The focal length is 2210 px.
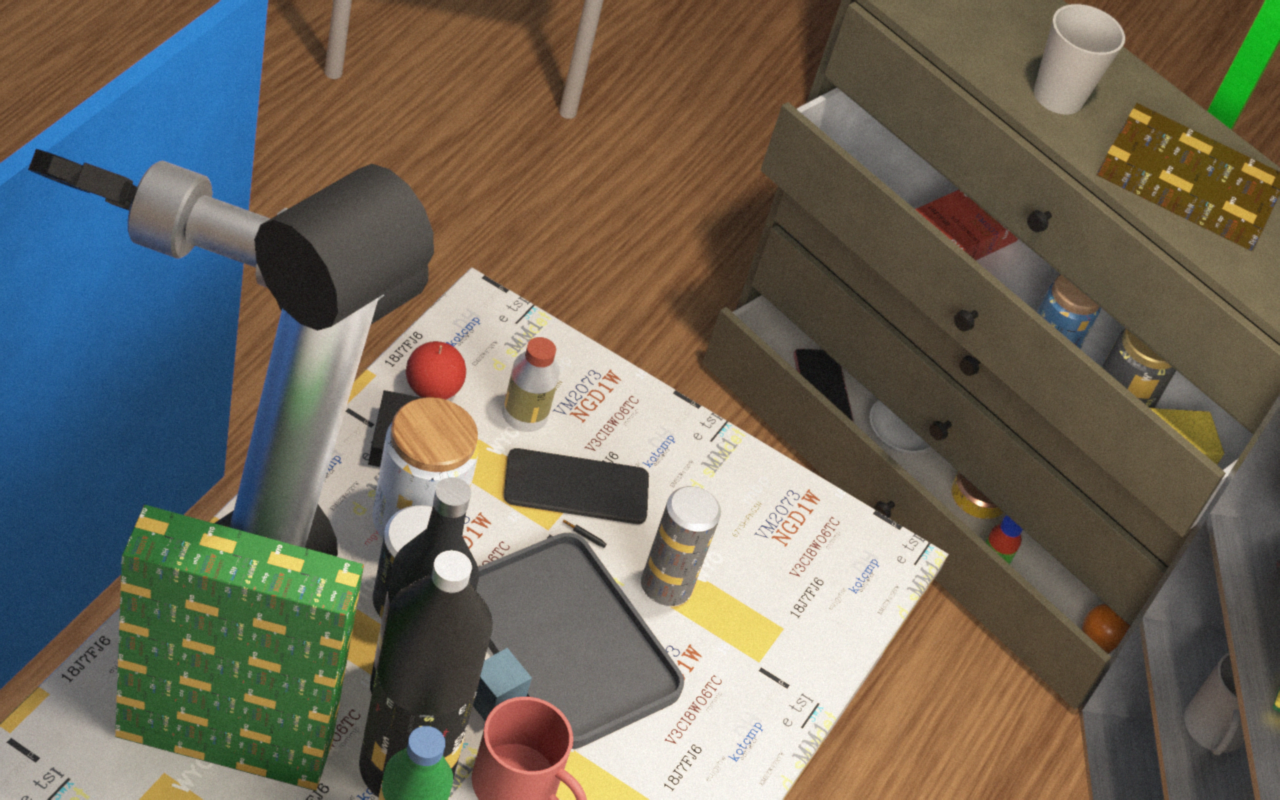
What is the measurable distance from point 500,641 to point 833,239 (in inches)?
42.87

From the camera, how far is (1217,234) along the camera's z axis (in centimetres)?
263.8

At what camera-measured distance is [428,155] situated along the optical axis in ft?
11.34

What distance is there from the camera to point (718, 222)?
11.444 ft

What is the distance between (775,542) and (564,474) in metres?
0.23

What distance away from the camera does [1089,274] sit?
270.8 centimetres

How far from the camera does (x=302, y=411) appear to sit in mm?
1765

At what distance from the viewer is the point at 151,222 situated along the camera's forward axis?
1.85 m

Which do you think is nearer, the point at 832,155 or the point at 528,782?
the point at 528,782

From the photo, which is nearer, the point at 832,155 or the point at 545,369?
the point at 545,369

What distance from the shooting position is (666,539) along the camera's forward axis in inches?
83.24

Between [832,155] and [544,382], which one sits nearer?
[544,382]

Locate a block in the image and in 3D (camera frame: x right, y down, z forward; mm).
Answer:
[500,682], at (-128, 259, 2031)

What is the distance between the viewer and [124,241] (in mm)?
2368

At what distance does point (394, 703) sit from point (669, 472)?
520 millimetres

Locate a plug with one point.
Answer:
[586,534]

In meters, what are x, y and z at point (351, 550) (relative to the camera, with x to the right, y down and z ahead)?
(-0.281, 0.146, 2.155)

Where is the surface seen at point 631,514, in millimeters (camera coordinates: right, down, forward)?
(-9, 116, 2242)

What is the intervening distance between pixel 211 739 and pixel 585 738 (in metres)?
0.34
